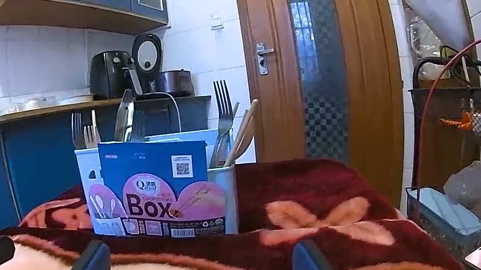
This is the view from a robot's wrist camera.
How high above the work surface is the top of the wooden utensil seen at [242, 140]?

12 centimeters

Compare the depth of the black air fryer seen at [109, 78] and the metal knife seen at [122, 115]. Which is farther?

the black air fryer

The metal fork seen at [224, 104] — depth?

31 centimeters

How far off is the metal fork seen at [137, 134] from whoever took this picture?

36 centimeters

